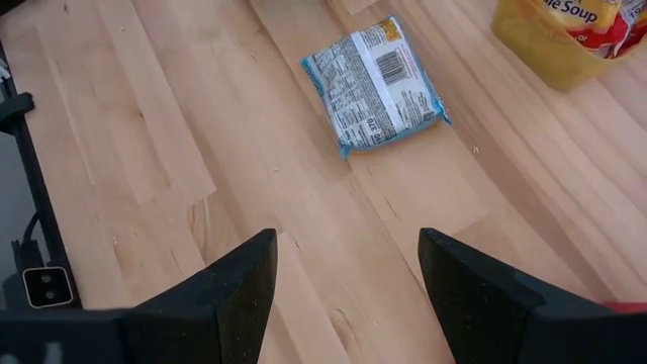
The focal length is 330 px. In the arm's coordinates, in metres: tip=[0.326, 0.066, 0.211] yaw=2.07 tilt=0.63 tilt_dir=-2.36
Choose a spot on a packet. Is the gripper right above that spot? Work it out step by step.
Packet: at (382, 102)
Spot straight below the gripper: (375, 256)
Gap right in the image ≈ 0.014 m
Gap up in the image ≈ 0.144 m
Image right, in the arm's axes = (cos(yaw), sin(yaw)) = (cos(2.07), sin(2.07)) = (-0.479, 0.878)
Image up, in the arm's axes = (-sin(yaw), cos(yaw)) = (-0.878, -0.479)
Move = gap right × image right + gap up × image up = 0.014 × (-0.479, 0.878) + 0.144 × (-0.878, -0.479) = (-0.133, -0.057) m
New position = tip + move = (0.326, 0.066) + (-0.133, -0.057) = (0.193, 0.009) m
Length of the move = √((-0.133)² + (-0.057)²) = 0.145 m
Lined up (within 0.02 m)? 0.145 ≥ 0.02, so no
